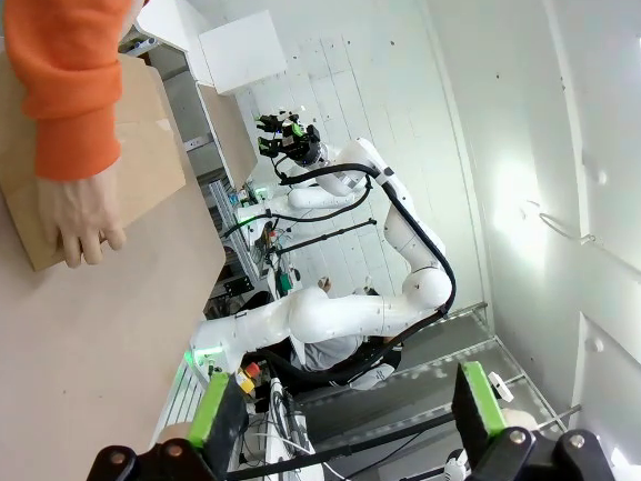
Input: how far is it point x=108, y=203 to point x=202, y=0
Measure in m.
Output: 3.18 m
Input: how far is it point x=89, y=179 to point x=307, y=319
Measure in m.
Output: 0.73 m
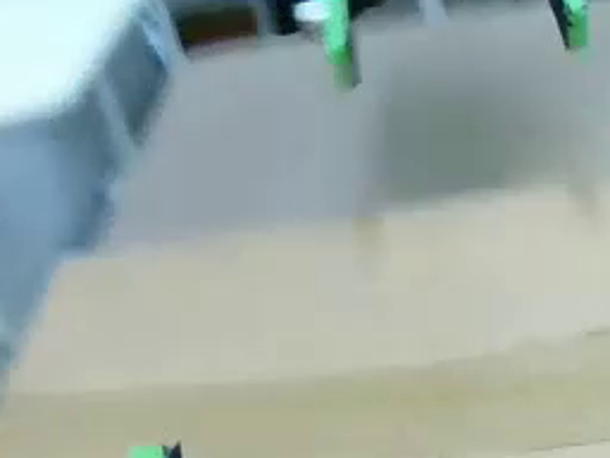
Input: how far is it point x=98, y=13 to point x=141, y=409
Measure in m.
Output: 0.84 m
Input: how far is it point x=46, y=94 to point x=125, y=304
Measure in m.
Output: 0.56 m
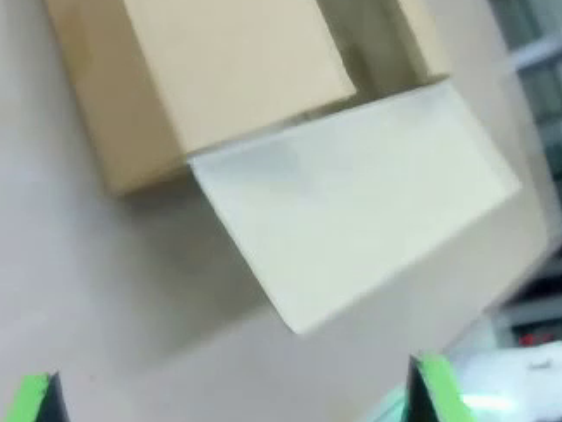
Input: how far is it point x=248, y=25 to point x=260, y=147
Measure in m.
Output: 0.09 m
Input: how far is it point x=49, y=248 to point x=66, y=306
Measure in m.
Output: 0.04 m
